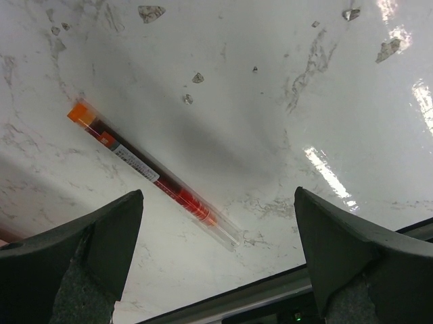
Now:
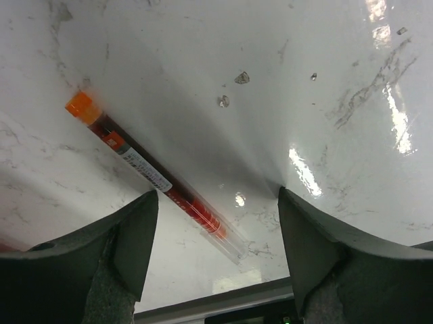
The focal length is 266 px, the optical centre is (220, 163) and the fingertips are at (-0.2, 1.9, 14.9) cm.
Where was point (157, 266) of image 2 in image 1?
[166, 261]
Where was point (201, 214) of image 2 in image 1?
[190, 202]
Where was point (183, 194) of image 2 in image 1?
[170, 184]
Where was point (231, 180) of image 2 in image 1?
[211, 169]
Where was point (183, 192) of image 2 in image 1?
[170, 182]
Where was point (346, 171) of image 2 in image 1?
[311, 153]
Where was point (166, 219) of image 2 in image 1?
[164, 212]
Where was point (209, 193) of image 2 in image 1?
[194, 182]
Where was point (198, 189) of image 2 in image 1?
[184, 179]
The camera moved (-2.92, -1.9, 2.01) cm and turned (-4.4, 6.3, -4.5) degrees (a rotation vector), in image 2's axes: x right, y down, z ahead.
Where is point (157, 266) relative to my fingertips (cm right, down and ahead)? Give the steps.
Match in image 1: (166, 261)
Lens distortion: small
Corrected for the turn = (166, 261) rotated by (4.4, -6.3, 4.5) degrees = (130, 235)
Parallax in y = 235 - 266 = -31 px
Pixels from centre = 235 - 163 = 72 px
Depth = (focal length * move down - pixels from centre * move ahead) / parallax = (266 * (-1.9) - 72 * 2.01) / (-31) = (-505.4 - 144.72) / (-31) = -650.12 / (-31) = 21.0 cm
Right of the camera = (x - centre x) * depth / focal length = (157 - 220) * 21.0 / 266 = -5.0 cm
Down from the camera = (y - centre y) * depth / focal length = (266 - 163) * 21.0 / 266 = 8.1 cm
From the fingertips = (right, down, depth) - fingertips = (-5.0, 8.1, 21.0) - (-0.2, 1.9, 14.9) = (-4.8, 6.2, 6.1) cm
Between the fingers? no
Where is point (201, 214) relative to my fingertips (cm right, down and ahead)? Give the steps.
Match in image 1: (190, 202)
Lens distortion: small
Corrected for the turn = (190, 202) rotated by (4.4, -6.3, 4.5) degrees = (158, 178)
Parallax in x = 158 - 201 = -43 px
Pixels from centre = 158 - 220 = -62 px
Depth = (focal length * move right - pixels from centre * move ahead) / parallax = (266 * (-2.92) - (-62) * 2.01) / (-43) = (-776.72 - (-124.62)) / (-43) = -652.1 / (-43) = 15.2 cm
Right of the camera = (x - centre x) * depth / focal length = (201 - 220) * 15.2 / 266 = -1.1 cm
Down from the camera = (y - centre y) * depth / focal length = (214 - 163) * 15.2 / 266 = 2.9 cm
From the fingertips = (right, down, depth) - fingertips = (-1.1, 2.9, 15.2) - (-0.2, 1.9, 14.9) = (-0.9, 1.0, 0.3) cm
Between the fingers? yes
